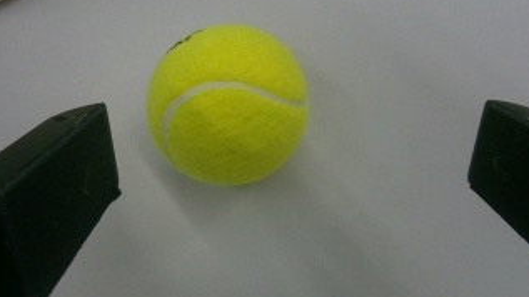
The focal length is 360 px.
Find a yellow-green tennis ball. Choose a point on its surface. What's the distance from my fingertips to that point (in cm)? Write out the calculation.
Where the fingertips would meet: at (295, 142), depth: about 11.2 cm
Yellow-green tennis ball: at (226, 99), depth: about 12.7 cm
Forward = object depth - fingertip depth = 12.7 - 11.2 = 1.5 cm
Right of the fingertips: about -2.3 cm
Down from the fingertips: about -1.4 cm
Straight-line distance = sqrt(forward^2 + right^2 + down^2) = sqrt(1.5^2 + (-2.3)^2 + (-1.4)^2) = 3.1 cm
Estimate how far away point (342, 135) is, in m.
0.187
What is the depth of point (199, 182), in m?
0.177
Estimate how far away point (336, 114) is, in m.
0.192
